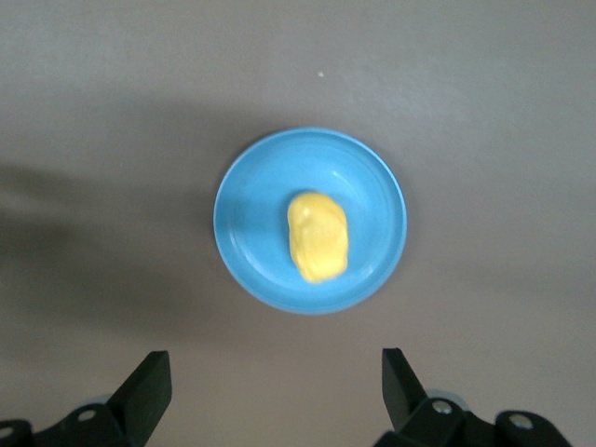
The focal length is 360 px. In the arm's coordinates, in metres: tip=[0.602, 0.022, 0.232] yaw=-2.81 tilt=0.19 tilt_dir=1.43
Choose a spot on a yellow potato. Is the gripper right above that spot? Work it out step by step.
Yellow potato: at (318, 221)
Spot straight below the gripper: (303, 232)
Error right in the picture ≈ 0.013 m
Error up in the picture ≈ 0.011 m
Picture right, in the arm's axes = (cos(yaw), sin(yaw)) = (cos(-2.81), sin(-2.81)) = (-0.946, -0.326)
Picture up, in the arm's axes = (-sin(yaw), cos(yaw)) = (0.326, -0.946)
Move = error right × picture right + error up × picture up = 0.013 × (-0.946, -0.326) + 0.011 × (0.326, -0.946) = (-0.009, -0.015) m
Target = tip + move = (0.602, 0.022) + (-0.009, -0.015) = (0.593, 0.007) m
Length of the move = √((-0.009)² + (-0.015)²) = 0.017 m
Lined up (within 0.02 m)? 0.017 < 0.02, so yes
